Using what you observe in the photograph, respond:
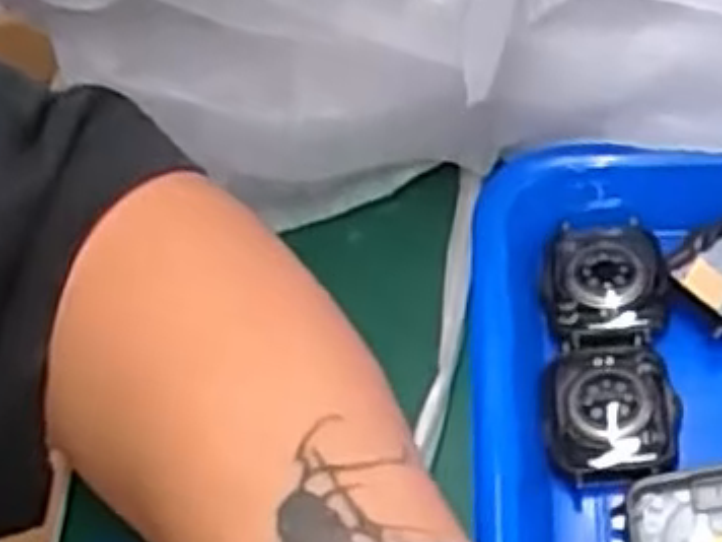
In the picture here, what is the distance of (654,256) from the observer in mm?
387

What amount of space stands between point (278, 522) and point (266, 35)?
17.3cm

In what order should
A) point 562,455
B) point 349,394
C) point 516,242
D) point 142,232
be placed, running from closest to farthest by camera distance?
point 349,394
point 142,232
point 562,455
point 516,242

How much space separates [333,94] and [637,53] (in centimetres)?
9.3

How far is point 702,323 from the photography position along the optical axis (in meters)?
0.369

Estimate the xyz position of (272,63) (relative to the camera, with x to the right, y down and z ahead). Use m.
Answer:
(-0.023, -0.058, 0.377)

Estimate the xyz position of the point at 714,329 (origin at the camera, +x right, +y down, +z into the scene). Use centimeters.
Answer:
(10.5, 1.7, 36.1)

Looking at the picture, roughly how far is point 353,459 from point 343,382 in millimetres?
28

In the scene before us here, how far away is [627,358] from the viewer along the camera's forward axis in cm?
36.1

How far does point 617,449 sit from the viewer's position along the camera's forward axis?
0.345m

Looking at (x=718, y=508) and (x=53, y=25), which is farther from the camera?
(x=53, y=25)

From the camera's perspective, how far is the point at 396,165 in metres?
0.419

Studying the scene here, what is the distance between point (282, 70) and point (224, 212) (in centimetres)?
6.9

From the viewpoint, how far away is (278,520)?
22.9 centimetres

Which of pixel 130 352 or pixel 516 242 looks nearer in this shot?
pixel 130 352

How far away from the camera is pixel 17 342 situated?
314 mm

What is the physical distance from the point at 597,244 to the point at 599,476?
0.082m

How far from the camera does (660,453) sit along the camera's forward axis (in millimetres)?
343

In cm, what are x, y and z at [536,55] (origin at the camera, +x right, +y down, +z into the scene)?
(5.4, -6.6, 38.6)

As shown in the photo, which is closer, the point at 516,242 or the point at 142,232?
the point at 142,232

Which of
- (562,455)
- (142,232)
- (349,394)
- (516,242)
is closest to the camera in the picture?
(349,394)

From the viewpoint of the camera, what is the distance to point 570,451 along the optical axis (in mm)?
350
